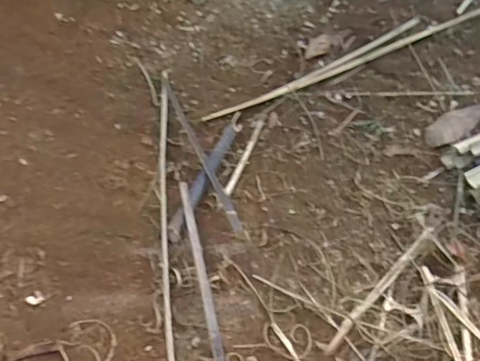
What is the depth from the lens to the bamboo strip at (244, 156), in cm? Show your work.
Edge pixels: (264, 118), (226, 194)
True size parallel to the image plane ≈ 17.9 cm
Size in the image = √((264 - 226)² + (194 - 118)²) = 85 px
Focal length ≈ 500 px
Depth = focal length · true size / size in the image = 500 · 17.9 / 85 = 105.3 cm
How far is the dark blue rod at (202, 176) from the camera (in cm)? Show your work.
Edge pixels: (240, 113), (169, 240)
True size parallel to the image plane ≈ 29.4 cm
Size in the image = √((240 - 169)² + (240 - 113)²) = 145 px
Depth = focal length · true size / size in the image = 500 · 29.4 / 145 = 101.4 cm
